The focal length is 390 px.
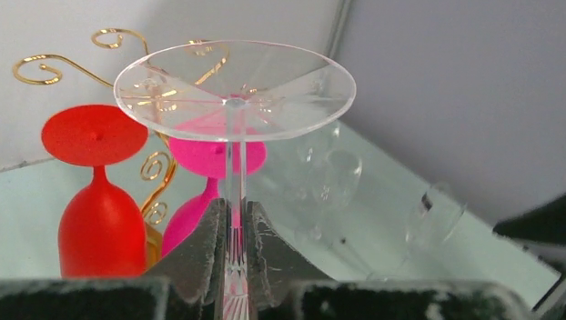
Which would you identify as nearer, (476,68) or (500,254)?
(500,254)

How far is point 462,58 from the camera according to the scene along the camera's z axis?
34.79 inches

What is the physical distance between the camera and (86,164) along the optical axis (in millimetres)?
251

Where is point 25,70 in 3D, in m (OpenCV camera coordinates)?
(-0.443, -0.155, 0.629)

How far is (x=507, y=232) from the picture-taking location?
33.5cm

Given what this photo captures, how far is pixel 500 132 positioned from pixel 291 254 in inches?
35.42

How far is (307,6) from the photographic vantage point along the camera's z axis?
0.98m

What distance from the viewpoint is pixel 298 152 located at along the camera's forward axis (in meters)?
0.92

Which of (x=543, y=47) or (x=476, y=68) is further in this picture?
(x=476, y=68)

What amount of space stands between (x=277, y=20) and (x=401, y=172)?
46.6cm

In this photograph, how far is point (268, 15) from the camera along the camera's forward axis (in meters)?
0.92

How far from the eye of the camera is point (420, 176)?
1.03m

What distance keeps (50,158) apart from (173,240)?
0.55 meters

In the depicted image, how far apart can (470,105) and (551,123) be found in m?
0.15

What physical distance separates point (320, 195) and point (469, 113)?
0.39m

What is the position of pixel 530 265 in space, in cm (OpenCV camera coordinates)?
(46.6, 20.0, 78.6)

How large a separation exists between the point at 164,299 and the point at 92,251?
12.55 inches

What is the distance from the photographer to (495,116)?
0.87m

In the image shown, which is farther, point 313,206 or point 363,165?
point 363,165

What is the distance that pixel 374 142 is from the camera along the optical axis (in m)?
1.11

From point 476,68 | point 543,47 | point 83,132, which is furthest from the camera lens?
point 476,68

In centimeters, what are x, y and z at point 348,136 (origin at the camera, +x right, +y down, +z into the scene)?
(16.4, -6.0, 102.7)

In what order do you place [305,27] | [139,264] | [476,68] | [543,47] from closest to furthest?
[139,264], [543,47], [476,68], [305,27]
